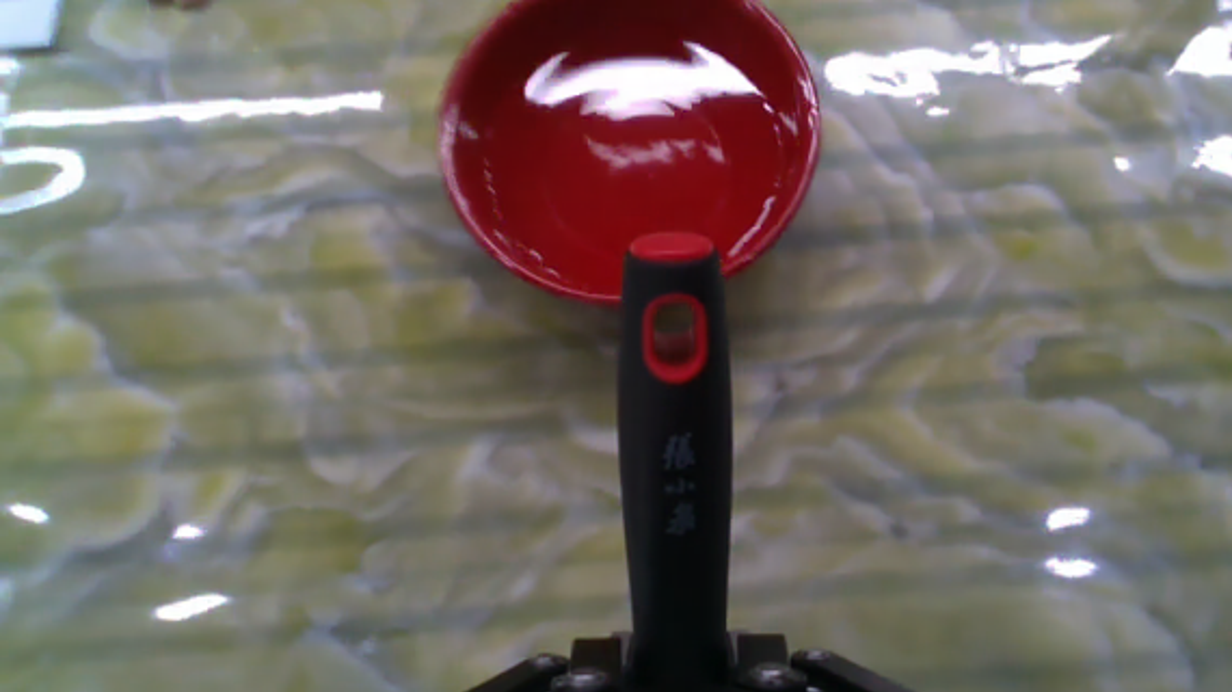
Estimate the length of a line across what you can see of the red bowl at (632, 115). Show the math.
True size ≈ 16.1 cm
Edge pixels: (442, 152), (818, 152)
Apparent size = 818 − 442 = 376 px
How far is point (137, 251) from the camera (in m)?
0.461
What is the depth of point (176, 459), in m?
0.437
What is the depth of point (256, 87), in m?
0.480
